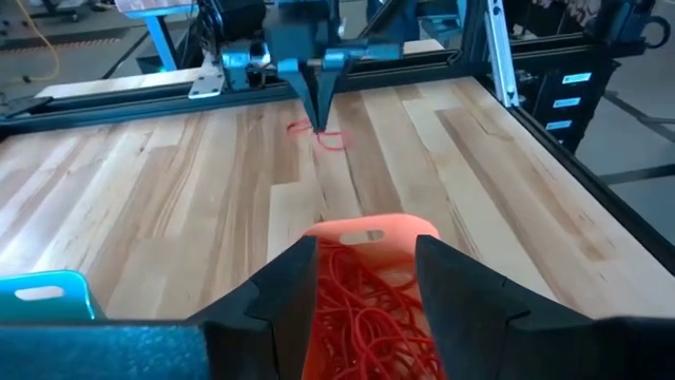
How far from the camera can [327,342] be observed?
0.718ft

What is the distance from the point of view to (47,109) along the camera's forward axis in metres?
0.543

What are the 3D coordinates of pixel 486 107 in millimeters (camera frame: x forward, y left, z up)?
(463, -200, 117)

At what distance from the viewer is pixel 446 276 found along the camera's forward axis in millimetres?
82

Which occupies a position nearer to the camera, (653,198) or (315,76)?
(315,76)

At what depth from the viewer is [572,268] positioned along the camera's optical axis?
26.9cm

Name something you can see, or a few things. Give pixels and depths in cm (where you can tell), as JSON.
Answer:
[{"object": "orange basket", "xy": [368, 228], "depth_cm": 24.8}, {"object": "red band", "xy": [324, 137]}]

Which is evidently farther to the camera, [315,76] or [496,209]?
[315,76]

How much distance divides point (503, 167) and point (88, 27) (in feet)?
18.342

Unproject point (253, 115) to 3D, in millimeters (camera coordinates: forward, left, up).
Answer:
(501, 126, 113)

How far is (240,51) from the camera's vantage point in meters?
0.340

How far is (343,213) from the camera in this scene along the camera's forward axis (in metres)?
0.337

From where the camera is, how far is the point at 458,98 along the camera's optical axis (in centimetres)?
48.5

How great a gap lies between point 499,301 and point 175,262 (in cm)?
30.6

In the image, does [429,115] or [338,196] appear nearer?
[338,196]

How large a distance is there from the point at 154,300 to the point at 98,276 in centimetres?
6.9

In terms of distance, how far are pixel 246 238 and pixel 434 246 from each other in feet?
0.842

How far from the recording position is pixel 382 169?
383mm
